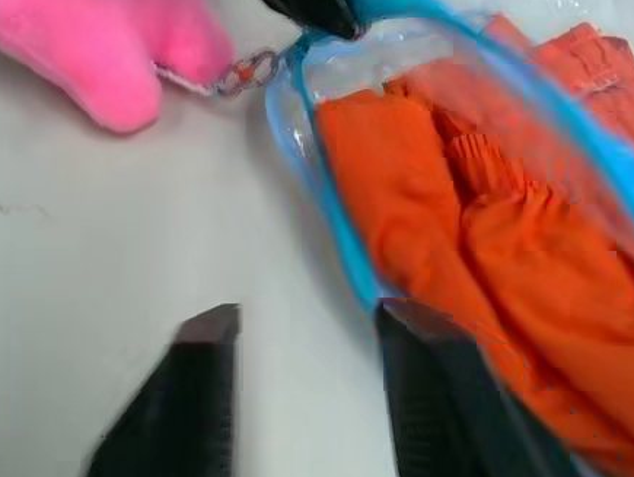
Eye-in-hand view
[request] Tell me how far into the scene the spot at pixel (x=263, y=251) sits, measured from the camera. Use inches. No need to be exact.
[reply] 9 inches
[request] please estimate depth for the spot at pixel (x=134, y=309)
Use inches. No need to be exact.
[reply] 8 inches
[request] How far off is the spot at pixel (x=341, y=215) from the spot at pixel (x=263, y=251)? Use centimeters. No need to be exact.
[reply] 4 centimeters
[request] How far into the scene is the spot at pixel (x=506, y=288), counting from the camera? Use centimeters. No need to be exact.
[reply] 18 centimeters
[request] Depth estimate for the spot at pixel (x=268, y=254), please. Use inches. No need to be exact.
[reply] 9 inches
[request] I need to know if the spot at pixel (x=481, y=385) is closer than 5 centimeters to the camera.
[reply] No
